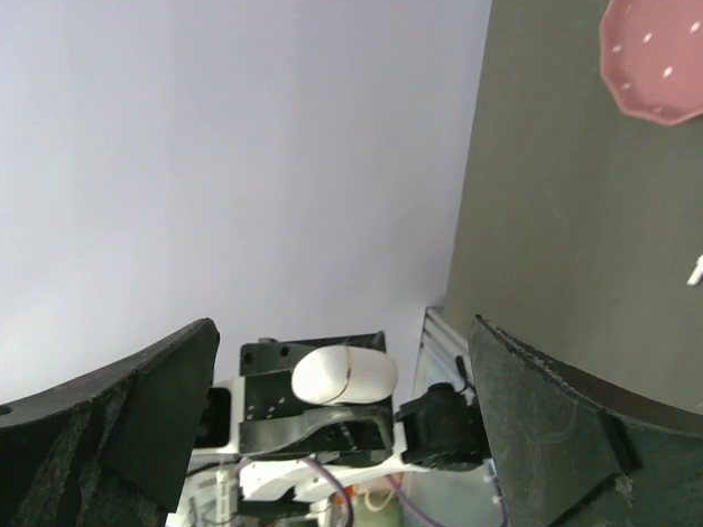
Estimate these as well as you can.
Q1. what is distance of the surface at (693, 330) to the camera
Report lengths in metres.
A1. It's roughly 0.341 metres from the lens.

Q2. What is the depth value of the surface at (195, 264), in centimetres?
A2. Depth: 70.0 centimetres.

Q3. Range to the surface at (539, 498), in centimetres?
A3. It's roughly 9.4 centimetres from the lens.

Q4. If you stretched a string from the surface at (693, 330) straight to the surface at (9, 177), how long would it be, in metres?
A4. Approximately 0.808 metres.

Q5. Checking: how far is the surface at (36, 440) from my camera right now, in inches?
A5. It's 2.4 inches away.

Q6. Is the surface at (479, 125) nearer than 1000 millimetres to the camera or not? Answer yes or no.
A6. yes

